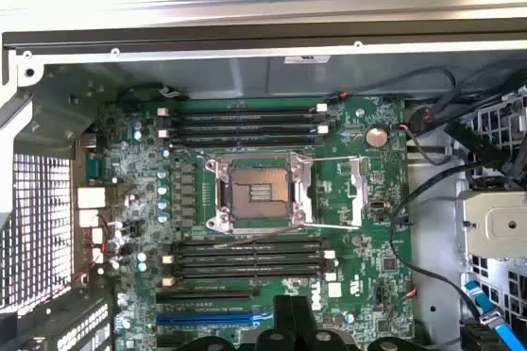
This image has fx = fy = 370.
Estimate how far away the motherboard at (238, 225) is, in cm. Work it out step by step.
Actual span ≈ 27.6 cm
Edges: (108, 240), (393, 209)
Span in the image = √((393 − 108)² + (240 − 209)²) = 287 px
Distance = focal length × actual span / span in the image = 370 × 27.6 / 287 = 35.6 cm
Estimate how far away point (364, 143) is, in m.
0.360
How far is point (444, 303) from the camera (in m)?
0.367
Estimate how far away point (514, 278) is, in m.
0.301
